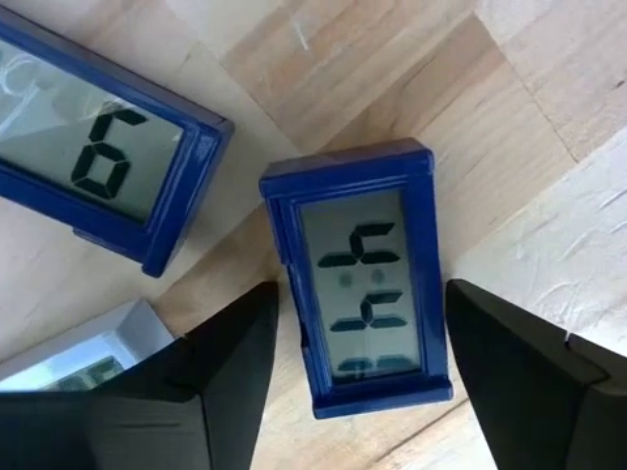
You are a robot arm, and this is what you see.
**Question:** Tell me whether the small blue clock located at (365, 282) is closer to the camera than the surface at (325, 423). Reply YES or NO.
**Answer:** YES

**Question:** How far back from the lens is the larger blue clock located at (59, 124)? Roughly is fine. Spell it out.
**Answer:** nine centimetres

**Question:** How far into the scene is the surface at (327, 338), counting from the camera? Roughly is fine. Spell it out.
**Answer:** ten centimetres

**Question:** Would you say the surface at (600, 246) or the surface at (288, 187) is farther from the camera?
**Answer:** the surface at (600, 246)

**Question:** Depth to the surface at (402, 287), please. Roughly is fine. Spell it out.
**Answer:** ten centimetres

**Question:** Need depth of the surface at (621, 55) from the camera. Roughly is fine. Spell it out.
**Answer:** nine centimetres

**Question:** Is the surface at (489, 76) less than 20 centimetres from the camera? Reply YES or NO.
**Answer:** YES

